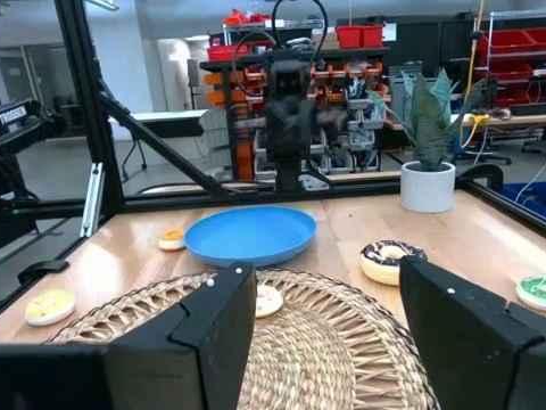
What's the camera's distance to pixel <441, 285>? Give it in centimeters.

8.2 centimeters.

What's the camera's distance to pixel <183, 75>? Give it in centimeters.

439.0 centimeters.

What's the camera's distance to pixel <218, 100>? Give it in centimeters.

249.8 centimeters.

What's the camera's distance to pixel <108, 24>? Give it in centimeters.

421.8 centimeters.

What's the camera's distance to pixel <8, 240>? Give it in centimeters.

296.0 centimeters.

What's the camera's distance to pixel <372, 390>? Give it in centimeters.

28.3 centimeters.

